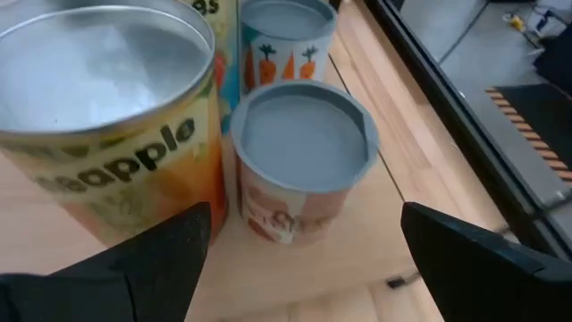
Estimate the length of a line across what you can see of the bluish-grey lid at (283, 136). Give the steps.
Physical size ≈ 6.3 cm
Endpoints: (232, 136), (377, 136)
Size in pixels = 377 - 232 = 145 px
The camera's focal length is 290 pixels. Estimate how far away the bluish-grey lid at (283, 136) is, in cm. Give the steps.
Distance from the camera = focal length · physical size / size in pixels = 290 · 6.3 / 145 = 12.6 cm
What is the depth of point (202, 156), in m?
0.102
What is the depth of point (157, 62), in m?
0.088
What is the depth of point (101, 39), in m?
0.091
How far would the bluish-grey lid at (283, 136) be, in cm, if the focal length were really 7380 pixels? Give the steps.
Distance from the camera = focal length · physical size / size in pixels = 7380 · 6.3 / 145 = 320.6 cm
